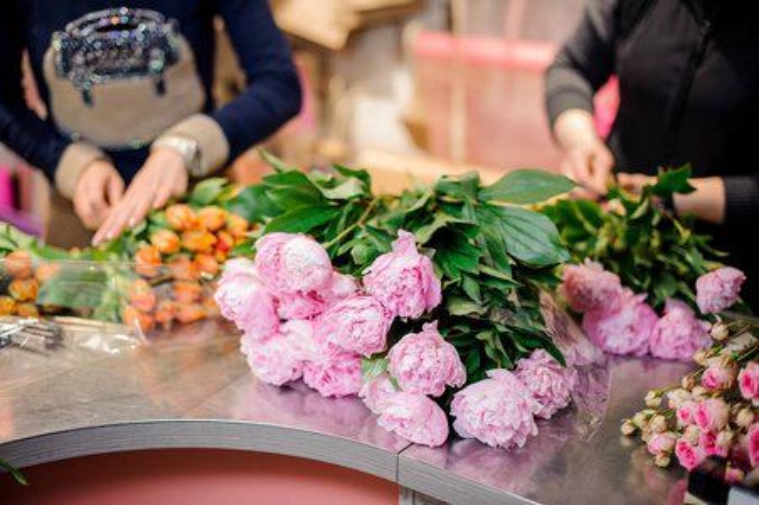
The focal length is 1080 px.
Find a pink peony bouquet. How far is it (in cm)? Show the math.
Location: (360, 330)
Opposite edges: (226, 273), (549, 418)
Span in pixels = √((549 - 226)² + (418 - 273)²) = 354 px
Real span ≈ 38.6 cm
Distance = focal length · real span / span in pixels = 1080 · 38.6 / 354 = 117.8 cm
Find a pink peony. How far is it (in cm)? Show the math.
Location: (495, 411)
Opposite edges: (451, 408), (539, 411)
Span in pixels = √((539 - 451)² + (411 - 408)²) = 88 px
Real span ≈ 9.2 cm
Distance = focal length · real span / span in pixels = 1080 · 9.2 / 88 = 112.9 cm
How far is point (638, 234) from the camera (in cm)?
142.9
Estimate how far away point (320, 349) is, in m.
1.211
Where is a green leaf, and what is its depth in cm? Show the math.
Location: (525, 187)
Opposite edges: (478, 194), (574, 182)
Span in pixels = √((574 - 478)² + (194 - 182)²) = 97 px
Real span ≈ 11.4 cm
Distance = focal length · real span / span in pixels = 1080 · 11.4 / 97 = 126.9 cm
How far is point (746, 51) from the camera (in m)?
1.617
